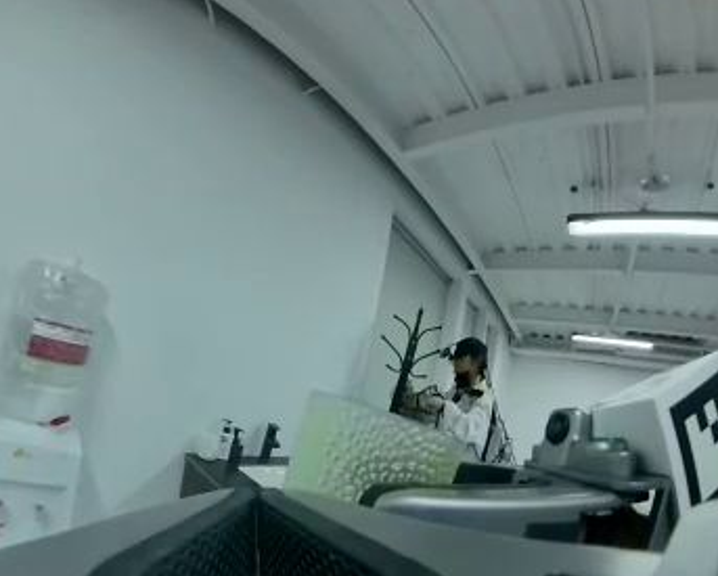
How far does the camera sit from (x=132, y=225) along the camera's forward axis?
0.927m

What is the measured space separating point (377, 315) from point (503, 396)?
449.2 cm

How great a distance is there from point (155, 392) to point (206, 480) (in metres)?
0.389

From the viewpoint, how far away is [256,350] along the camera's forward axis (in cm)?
136.9

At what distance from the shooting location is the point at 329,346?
5.930 feet

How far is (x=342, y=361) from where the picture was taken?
1908 millimetres

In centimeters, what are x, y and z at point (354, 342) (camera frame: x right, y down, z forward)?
(-1.9, 34.1, 201.8)

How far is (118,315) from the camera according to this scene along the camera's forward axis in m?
0.864

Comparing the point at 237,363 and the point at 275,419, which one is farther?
the point at 275,419

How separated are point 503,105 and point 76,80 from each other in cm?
214.9

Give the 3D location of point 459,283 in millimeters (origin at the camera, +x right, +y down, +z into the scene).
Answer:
(1186, -63, 3903)

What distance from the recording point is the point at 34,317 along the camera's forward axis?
0.498 m

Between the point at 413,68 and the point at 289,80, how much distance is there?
0.720 m

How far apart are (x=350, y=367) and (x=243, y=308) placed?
2.977ft

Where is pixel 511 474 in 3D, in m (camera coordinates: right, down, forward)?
(0.092, 0.099, 0.163)

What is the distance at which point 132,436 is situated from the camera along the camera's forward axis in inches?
33.80

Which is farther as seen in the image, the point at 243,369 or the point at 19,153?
the point at 243,369

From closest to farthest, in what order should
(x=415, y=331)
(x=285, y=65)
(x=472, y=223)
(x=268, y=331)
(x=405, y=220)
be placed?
(x=268, y=331) < (x=285, y=65) < (x=415, y=331) < (x=405, y=220) < (x=472, y=223)

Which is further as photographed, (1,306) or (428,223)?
(428,223)

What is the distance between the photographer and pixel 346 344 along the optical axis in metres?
1.940

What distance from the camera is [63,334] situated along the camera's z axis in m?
0.551

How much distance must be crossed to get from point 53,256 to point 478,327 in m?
4.835

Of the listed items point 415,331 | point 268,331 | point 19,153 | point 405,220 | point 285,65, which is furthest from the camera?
point 405,220
